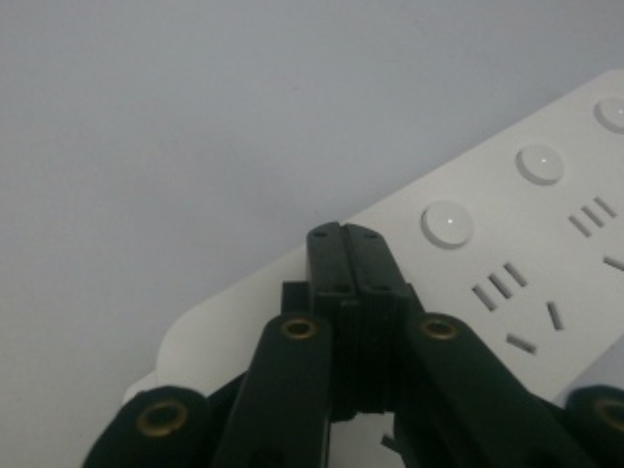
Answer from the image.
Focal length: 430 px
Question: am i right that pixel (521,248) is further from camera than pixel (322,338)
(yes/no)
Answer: yes

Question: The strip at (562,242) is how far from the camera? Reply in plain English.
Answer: It's 13.0 cm away.

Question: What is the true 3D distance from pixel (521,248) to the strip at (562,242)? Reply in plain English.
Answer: Straight line: 1.4 cm.

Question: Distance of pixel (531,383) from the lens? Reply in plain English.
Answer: 10.9 cm.

